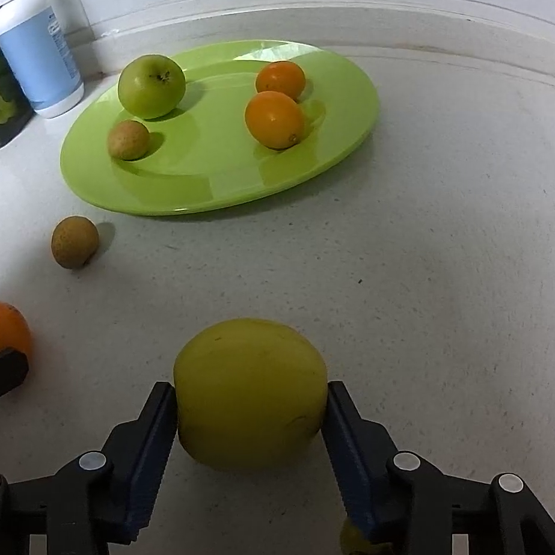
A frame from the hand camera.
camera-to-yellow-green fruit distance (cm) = 9.6
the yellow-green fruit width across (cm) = 4.4
